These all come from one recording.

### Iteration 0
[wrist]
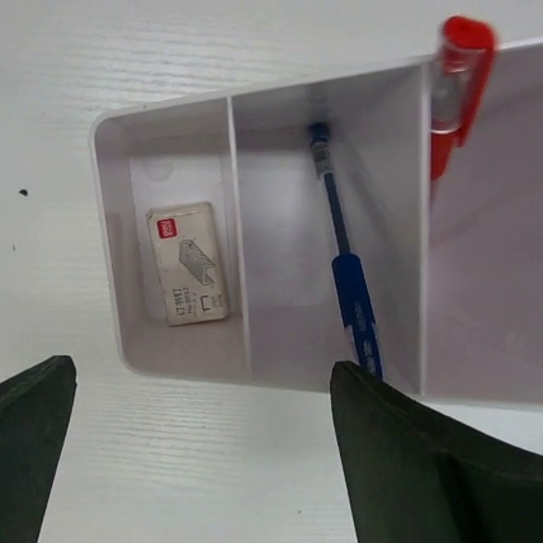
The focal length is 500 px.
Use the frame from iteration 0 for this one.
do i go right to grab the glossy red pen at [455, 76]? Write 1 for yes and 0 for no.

1


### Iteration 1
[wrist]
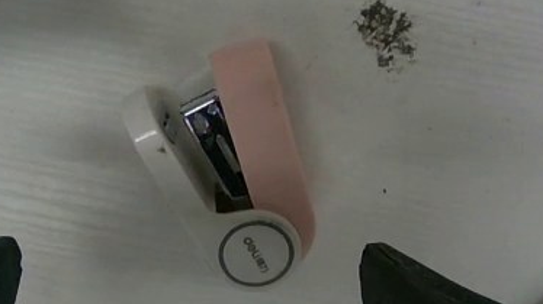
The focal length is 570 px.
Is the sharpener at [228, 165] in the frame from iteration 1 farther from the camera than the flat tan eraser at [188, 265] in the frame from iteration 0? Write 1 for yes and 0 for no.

0

